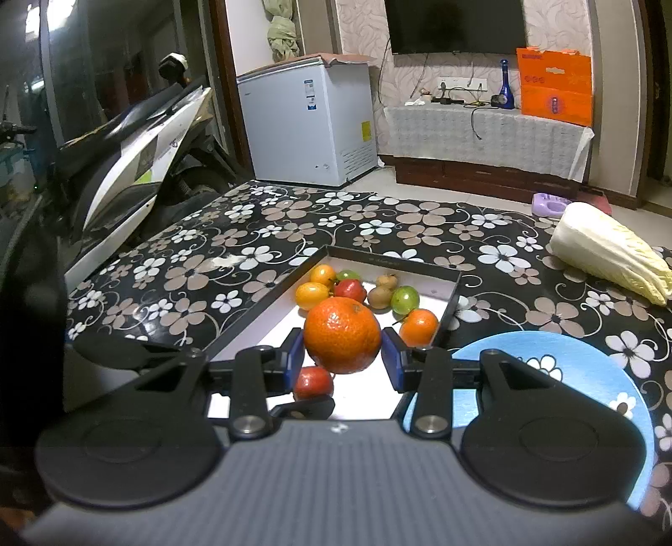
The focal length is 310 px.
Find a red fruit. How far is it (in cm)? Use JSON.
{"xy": [351, 287], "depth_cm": 33.0}
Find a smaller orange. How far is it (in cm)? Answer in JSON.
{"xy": [418, 329], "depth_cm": 26.2}
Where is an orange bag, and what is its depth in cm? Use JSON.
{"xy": [556, 80], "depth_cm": 109.4}
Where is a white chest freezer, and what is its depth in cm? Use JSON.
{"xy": [306, 112], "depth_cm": 182.1}
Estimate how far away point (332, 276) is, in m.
0.365
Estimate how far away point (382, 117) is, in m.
2.186
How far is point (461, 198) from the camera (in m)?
1.699
